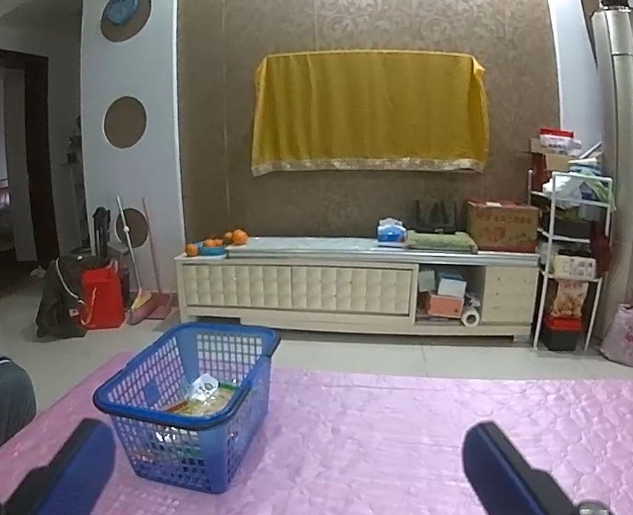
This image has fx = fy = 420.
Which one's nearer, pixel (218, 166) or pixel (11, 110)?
pixel (218, 166)
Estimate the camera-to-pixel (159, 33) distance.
198 cm
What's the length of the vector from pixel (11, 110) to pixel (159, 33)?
209 cm
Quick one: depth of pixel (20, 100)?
286 cm
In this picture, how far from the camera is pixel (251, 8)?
192 cm
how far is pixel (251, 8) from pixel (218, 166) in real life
89 cm
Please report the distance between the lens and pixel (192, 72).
205 cm
